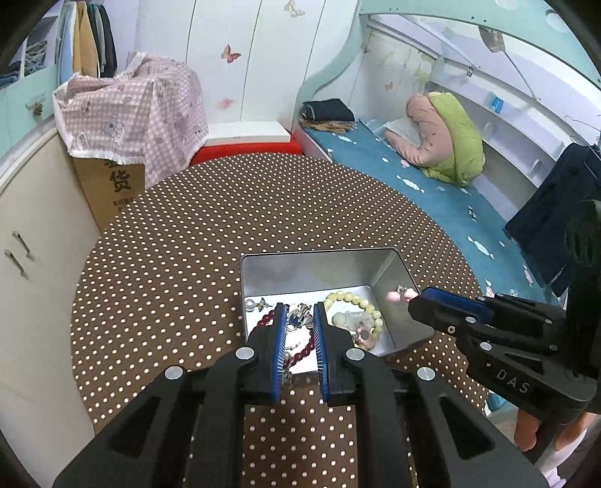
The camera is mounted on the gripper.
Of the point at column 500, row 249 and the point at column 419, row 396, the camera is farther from the point at column 500, row 249.
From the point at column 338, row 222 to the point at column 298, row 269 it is fifteen centimetres.
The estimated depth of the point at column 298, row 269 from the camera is twenty centimetres.
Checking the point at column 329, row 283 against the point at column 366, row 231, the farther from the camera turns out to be the point at column 366, row 231.
